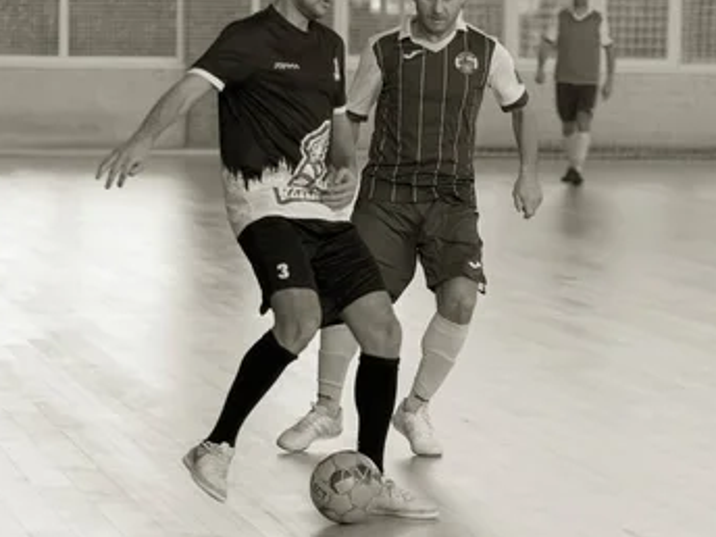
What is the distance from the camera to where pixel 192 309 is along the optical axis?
44.4ft

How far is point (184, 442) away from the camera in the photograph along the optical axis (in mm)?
9176

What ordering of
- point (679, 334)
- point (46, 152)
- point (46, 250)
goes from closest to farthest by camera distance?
point (679, 334) → point (46, 250) → point (46, 152)

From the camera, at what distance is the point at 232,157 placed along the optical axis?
801 centimetres

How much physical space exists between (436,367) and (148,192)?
13687mm

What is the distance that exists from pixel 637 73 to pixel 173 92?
2311 centimetres

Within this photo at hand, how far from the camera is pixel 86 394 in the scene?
34.1ft

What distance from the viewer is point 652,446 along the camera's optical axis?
9.20m

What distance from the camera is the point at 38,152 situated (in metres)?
29.3

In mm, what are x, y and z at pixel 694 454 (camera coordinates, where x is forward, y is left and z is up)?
(9011, -1165, -646)

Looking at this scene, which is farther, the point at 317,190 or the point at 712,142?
the point at 712,142

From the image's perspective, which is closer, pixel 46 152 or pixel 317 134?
pixel 317 134

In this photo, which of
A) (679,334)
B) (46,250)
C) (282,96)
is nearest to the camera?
(282,96)

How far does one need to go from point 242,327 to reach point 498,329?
1258 millimetres

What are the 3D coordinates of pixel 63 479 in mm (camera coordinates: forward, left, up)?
(8391, 942, -676)

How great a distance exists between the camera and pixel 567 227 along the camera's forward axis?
19252 millimetres

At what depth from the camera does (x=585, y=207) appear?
2155 cm

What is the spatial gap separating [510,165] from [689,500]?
2028cm

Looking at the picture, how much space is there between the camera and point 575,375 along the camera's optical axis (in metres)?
11.1

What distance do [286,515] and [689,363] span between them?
4.06 metres

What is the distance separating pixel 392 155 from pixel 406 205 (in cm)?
19

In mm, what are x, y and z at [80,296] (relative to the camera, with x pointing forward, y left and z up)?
(14128, 1498, -151)
